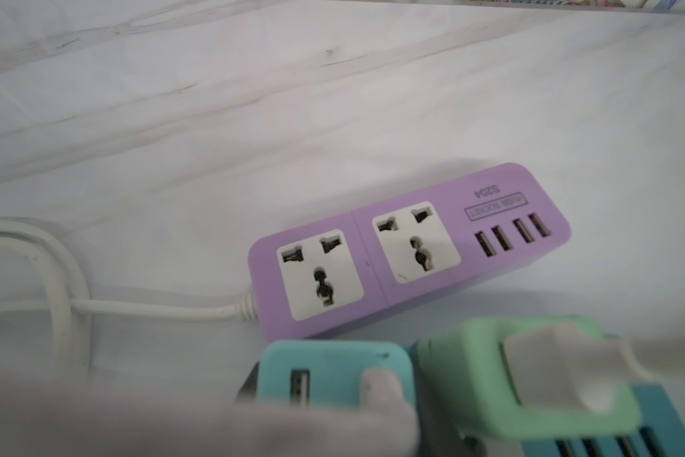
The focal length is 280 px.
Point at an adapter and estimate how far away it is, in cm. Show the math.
Pixel: (350, 266)
Edge pixels: (254, 297), (555, 205)
Span in pixels = √((555 − 254)² + (297 − 205)²) = 315 px
True span ≈ 14.2 cm
Depth = focal length × true span ÷ span in pixels = 280 × 14.2 ÷ 315 = 12.6 cm
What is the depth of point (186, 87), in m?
0.207
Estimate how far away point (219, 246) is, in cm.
15.4
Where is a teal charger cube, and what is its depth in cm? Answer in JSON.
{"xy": [367, 355], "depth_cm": 7.0}
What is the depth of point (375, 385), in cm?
6.7
